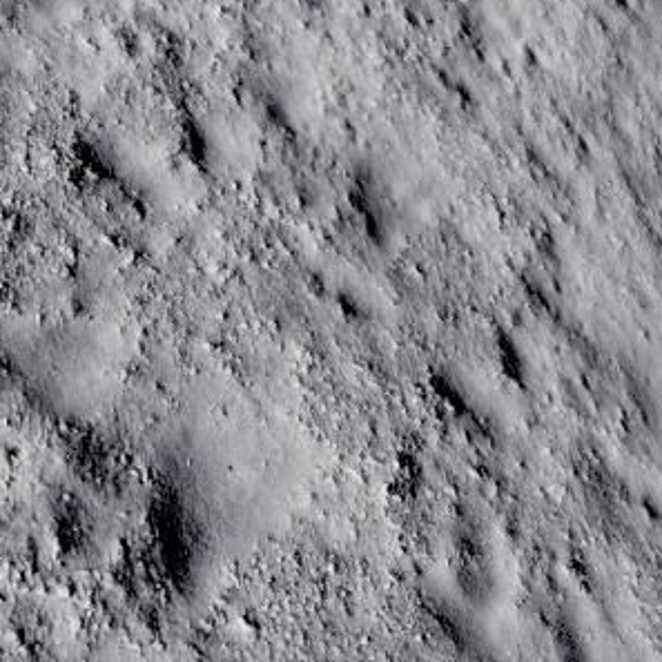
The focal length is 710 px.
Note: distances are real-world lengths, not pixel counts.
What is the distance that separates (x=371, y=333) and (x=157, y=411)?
231 centimetres

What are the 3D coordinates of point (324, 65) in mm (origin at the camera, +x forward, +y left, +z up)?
(8807, 39, 3238)

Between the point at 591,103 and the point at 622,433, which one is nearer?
the point at 622,433

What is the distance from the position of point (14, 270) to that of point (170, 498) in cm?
230

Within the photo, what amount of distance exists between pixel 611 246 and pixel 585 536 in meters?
4.27

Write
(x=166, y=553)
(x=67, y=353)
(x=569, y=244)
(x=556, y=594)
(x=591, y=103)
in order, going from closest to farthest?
(x=166, y=553)
(x=67, y=353)
(x=556, y=594)
(x=569, y=244)
(x=591, y=103)

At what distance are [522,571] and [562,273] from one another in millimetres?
3951

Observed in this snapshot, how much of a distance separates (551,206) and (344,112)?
3.07 meters

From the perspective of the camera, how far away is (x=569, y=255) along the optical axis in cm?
914

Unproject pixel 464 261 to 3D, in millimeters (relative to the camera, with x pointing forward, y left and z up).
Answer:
(8331, -1614, 810)

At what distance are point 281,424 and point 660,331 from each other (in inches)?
224

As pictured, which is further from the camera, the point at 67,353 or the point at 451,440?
the point at 451,440

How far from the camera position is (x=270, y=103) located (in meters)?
8.19

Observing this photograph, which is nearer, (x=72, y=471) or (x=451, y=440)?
(x=72, y=471)

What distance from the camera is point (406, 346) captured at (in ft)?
24.3

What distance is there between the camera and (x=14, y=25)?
7.26 m

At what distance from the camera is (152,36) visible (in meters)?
7.93

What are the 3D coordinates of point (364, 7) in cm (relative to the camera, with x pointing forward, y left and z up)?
(960, -49, 431)

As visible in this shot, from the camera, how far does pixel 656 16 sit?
12849mm

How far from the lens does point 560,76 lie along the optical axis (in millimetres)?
10897

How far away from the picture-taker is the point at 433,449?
22.8 ft

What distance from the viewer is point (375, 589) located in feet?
19.9

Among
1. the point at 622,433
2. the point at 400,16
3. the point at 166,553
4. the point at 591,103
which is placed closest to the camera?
the point at 166,553
